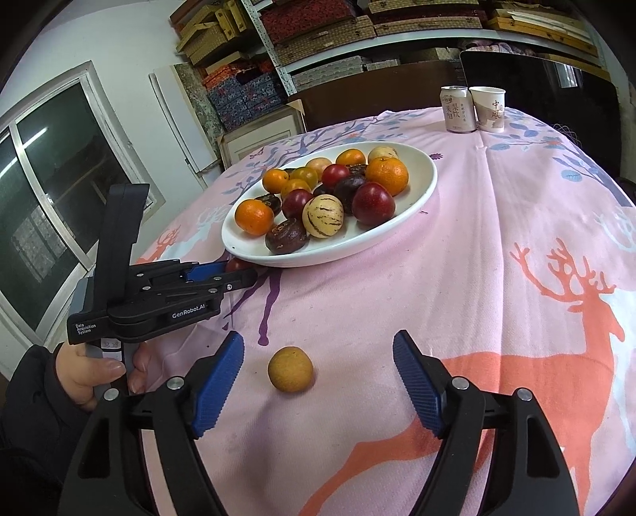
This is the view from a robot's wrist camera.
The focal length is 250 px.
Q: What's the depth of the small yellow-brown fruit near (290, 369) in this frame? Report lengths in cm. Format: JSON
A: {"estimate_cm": 13}
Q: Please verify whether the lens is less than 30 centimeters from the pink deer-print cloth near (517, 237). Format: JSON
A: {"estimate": true}
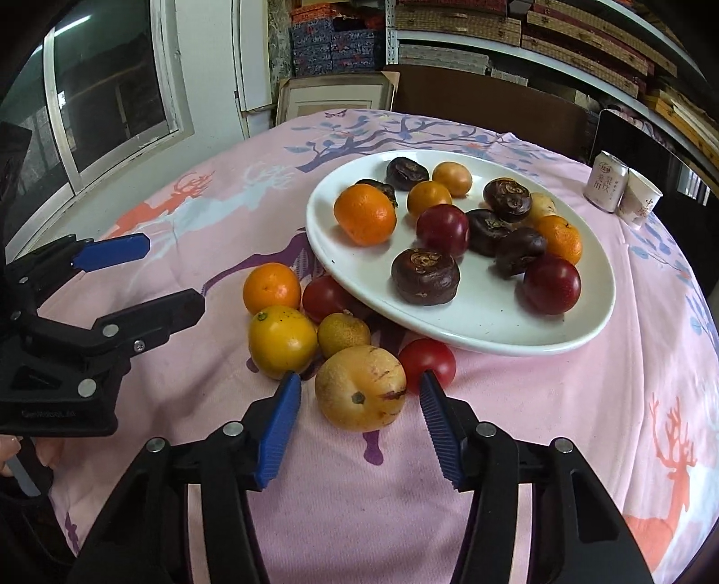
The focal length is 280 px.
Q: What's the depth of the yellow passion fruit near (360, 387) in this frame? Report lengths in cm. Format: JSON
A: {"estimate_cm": 11}
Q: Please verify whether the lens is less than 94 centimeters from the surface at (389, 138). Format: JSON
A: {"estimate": true}
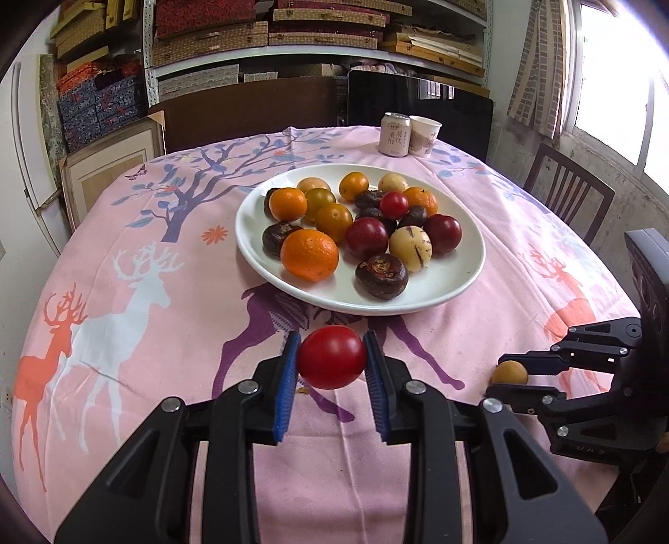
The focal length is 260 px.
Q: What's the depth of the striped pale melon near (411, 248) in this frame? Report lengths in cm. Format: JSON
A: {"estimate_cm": 21}
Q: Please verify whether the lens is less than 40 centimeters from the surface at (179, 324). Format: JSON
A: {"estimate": true}
